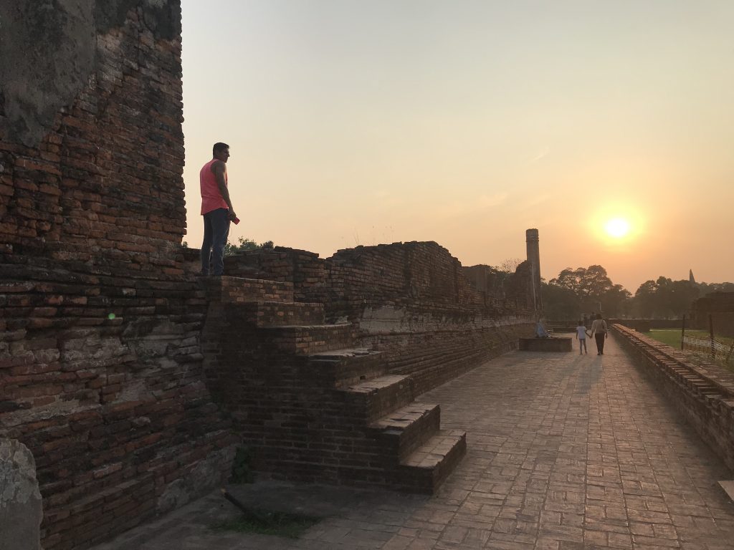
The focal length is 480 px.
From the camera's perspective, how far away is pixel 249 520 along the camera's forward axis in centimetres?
351

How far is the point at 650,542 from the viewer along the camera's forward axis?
3.14 meters

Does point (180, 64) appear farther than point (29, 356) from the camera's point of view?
Yes

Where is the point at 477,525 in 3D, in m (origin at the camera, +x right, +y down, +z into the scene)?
(0.79, 1.80, 3.43)

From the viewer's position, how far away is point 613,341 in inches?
1019

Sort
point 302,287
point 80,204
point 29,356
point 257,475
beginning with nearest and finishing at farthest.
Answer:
point 29,356
point 80,204
point 257,475
point 302,287

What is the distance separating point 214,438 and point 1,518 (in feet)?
6.50

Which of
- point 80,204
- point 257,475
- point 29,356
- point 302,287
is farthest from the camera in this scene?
point 302,287

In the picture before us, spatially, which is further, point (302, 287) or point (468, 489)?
point (302, 287)

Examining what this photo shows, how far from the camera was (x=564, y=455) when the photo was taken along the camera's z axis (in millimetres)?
5098

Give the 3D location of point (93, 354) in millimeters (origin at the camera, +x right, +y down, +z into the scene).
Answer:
(-2044, 598, 3559)

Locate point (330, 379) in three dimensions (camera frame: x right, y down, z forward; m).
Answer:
(-0.34, 0.96, 4.34)

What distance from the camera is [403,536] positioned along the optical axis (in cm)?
326

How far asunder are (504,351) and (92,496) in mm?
16479

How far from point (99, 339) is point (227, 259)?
3.14 meters

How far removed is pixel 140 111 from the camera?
14.1 ft

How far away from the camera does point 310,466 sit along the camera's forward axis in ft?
14.1

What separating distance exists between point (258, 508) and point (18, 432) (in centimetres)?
175

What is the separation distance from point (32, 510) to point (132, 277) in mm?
1898

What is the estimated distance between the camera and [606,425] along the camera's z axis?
6.41 meters

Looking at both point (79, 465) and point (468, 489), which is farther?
point (468, 489)

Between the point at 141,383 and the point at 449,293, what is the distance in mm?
9283

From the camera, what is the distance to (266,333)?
455 centimetres
